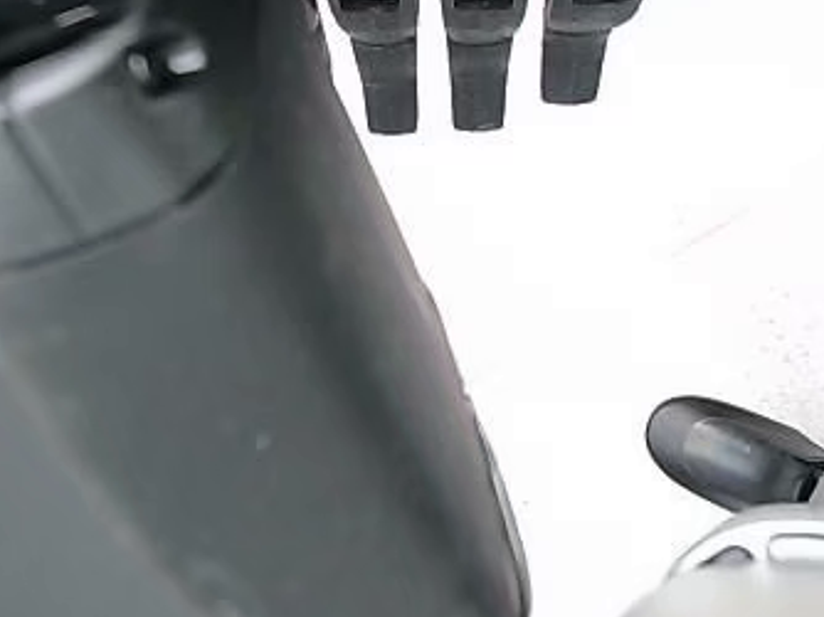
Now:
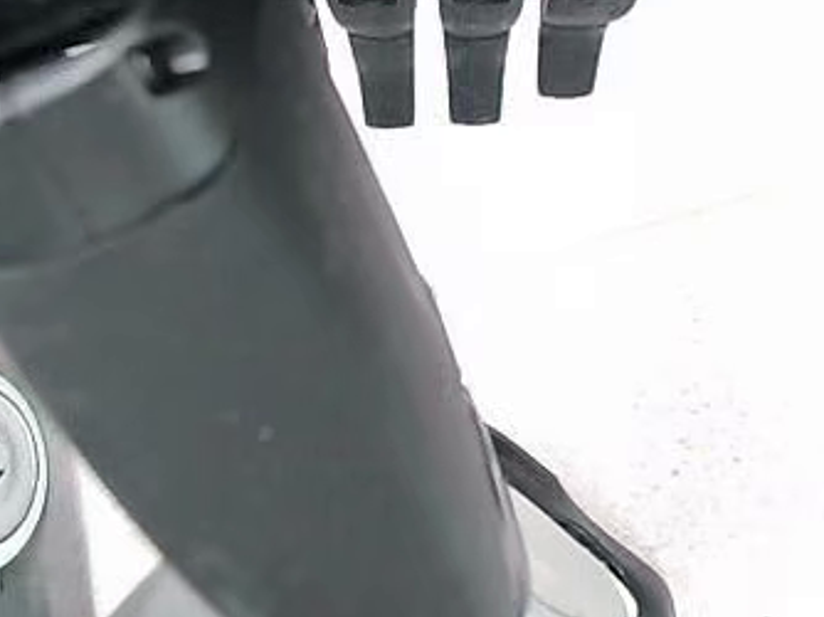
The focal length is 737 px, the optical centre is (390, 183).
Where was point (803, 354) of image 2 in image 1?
out of view
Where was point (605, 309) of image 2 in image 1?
out of view
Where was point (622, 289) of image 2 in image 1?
out of view
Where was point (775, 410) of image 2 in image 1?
out of view
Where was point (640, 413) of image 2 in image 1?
out of view
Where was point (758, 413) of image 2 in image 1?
out of view
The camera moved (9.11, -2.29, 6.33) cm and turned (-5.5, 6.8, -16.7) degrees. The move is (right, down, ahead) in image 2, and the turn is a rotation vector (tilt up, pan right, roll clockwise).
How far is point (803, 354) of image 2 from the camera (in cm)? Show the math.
Match in image 1: out of view, so can't triangulate
Depth ≈ 45.8 cm
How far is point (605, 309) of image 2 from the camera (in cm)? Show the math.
Match in image 1: out of view, so can't triangulate
Depth ≈ 48.9 cm
